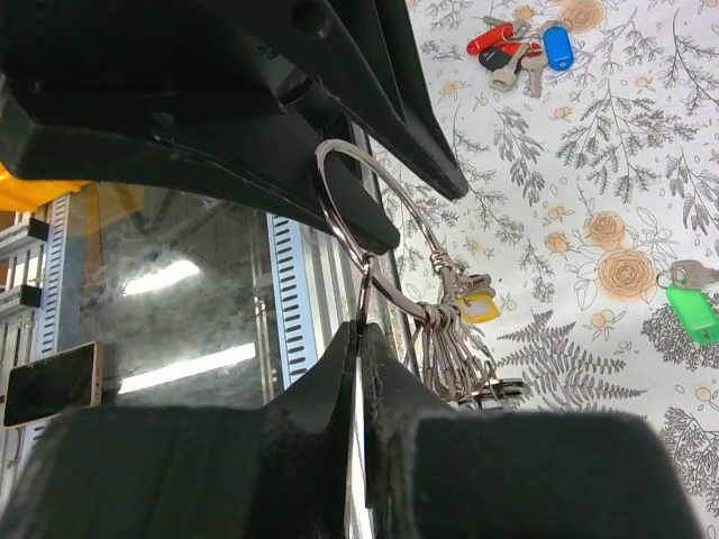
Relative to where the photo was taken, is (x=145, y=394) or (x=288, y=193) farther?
(x=145, y=394)

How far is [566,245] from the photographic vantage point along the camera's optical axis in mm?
367

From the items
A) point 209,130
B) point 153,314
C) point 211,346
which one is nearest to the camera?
point 209,130

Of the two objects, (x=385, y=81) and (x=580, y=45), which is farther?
(x=580, y=45)

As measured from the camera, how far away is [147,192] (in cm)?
58.9

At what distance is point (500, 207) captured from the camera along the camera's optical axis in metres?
0.398

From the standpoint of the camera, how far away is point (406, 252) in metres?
0.421

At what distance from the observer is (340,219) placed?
0.477 feet

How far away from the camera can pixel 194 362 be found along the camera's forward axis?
1.567 feet

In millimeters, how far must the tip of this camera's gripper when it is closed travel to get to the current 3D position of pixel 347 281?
286

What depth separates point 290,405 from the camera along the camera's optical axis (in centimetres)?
7.7

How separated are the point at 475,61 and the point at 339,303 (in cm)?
28.5

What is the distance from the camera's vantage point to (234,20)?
9.5 centimetres

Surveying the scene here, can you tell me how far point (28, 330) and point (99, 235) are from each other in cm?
16.6

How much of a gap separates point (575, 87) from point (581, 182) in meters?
0.098

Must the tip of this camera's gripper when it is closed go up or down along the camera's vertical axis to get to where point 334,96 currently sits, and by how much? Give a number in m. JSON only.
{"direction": "up", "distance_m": 0.066}

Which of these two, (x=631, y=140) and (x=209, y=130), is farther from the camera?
(x=631, y=140)

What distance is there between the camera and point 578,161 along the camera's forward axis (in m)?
0.383

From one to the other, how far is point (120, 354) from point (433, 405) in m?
0.544

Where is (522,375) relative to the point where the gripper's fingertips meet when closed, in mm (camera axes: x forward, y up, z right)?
(203, -63, 129)

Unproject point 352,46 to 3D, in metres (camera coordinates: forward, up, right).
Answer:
(0.107, 0.056, -0.003)

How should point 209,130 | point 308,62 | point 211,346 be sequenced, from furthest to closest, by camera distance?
1. point 211,346
2. point 209,130
3. point 308,62

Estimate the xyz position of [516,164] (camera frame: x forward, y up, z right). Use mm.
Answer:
(404, 101, 141)

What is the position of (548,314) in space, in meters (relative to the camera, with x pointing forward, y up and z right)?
(0.357, -0.033, 0.151)

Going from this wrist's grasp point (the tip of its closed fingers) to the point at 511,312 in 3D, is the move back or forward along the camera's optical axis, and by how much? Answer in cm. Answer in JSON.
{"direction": "forward", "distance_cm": 21.9}

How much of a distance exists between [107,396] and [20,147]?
1.643ft

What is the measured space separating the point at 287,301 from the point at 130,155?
1.127ft
